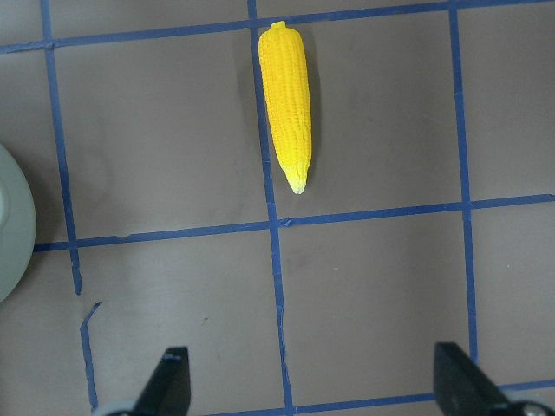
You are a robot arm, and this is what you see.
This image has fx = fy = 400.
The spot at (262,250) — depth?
The camera sees the spot at (262,250) at a depth of 49.2 centimetres.

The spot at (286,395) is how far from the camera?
The distance between the lens and the spot at (286,395) is 50.7 centimetres.

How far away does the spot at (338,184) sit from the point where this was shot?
Relative to the camera, the spot at (338,184) sits at a depth of 48.7 centimetres.

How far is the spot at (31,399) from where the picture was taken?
The spot at (31,399) appears at a camera distance of 50.6 centimetres.

